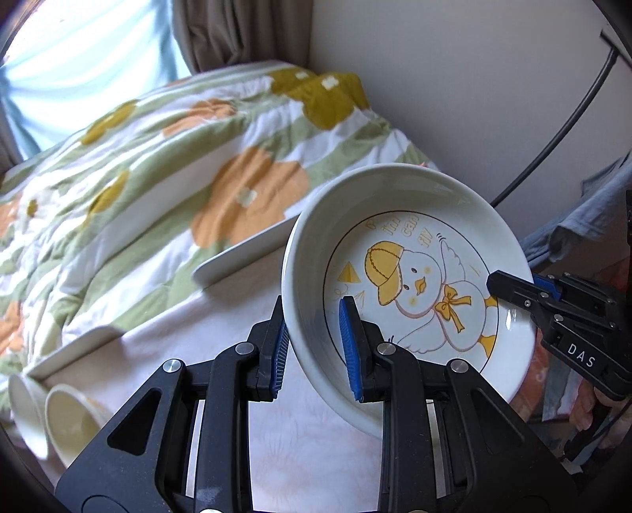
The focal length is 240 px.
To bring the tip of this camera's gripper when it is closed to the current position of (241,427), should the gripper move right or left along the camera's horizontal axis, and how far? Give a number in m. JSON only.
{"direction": "left", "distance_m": 0.020}

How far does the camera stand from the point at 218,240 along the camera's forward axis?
49.4cm

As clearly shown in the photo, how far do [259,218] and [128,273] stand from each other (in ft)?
1.106

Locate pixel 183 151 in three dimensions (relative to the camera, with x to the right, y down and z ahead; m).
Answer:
(-0.326, -0.225, 0.505)

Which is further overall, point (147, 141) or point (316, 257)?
point (147, 141)

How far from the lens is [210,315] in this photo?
0.235 metres

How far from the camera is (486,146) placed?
64.0 centimetres

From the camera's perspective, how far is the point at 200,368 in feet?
0.234

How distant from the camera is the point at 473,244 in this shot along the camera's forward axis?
16.2 centimetres

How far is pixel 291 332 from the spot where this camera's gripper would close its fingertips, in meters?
0.033

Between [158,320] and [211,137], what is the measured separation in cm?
50.3

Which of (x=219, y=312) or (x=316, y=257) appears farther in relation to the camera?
(x=219, y=312)

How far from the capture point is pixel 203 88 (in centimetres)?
76.1

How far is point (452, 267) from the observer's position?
0.157 meters

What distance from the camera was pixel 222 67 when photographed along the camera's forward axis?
935mm

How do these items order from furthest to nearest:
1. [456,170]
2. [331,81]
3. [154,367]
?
[456,170] > [331,81] > [154,367]

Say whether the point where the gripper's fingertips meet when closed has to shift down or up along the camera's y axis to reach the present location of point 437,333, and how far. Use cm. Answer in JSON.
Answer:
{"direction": "down", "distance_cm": 2.4}

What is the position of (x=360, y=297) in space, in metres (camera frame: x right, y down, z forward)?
(0.027, 0.033, 0.144)

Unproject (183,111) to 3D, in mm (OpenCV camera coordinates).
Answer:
(-471, -468, 677)

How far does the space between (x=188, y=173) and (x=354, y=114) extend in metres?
0.512

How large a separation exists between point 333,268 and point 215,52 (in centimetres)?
127.5

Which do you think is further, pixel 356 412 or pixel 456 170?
pixel 456 170

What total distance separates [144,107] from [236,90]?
1.267 feet

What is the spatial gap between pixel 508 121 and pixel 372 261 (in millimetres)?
802

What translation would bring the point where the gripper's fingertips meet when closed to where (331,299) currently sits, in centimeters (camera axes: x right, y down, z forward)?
(1.0, -0.1, 1.1)

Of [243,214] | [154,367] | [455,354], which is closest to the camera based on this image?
[455,354]

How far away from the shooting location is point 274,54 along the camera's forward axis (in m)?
1.015
